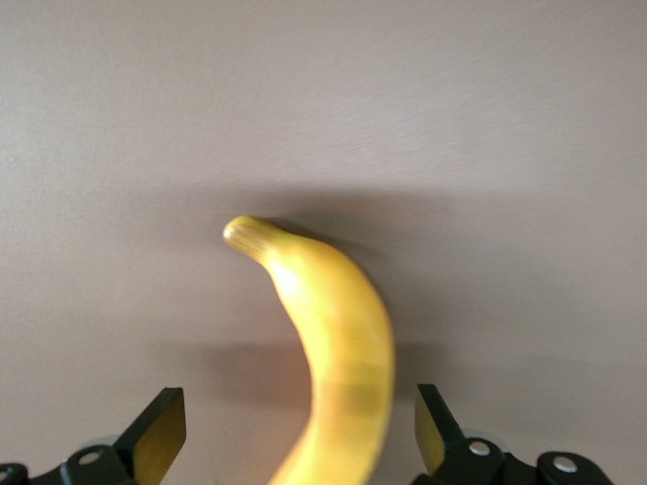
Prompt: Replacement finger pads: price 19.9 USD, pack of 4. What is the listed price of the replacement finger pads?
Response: 19.9 USD

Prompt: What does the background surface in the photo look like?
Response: Plain, smooth and greyish

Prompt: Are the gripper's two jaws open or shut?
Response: Open

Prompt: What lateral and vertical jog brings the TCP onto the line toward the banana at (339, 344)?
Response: 16 mm right, then 21 mm up.

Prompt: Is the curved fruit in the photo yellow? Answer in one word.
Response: Yes

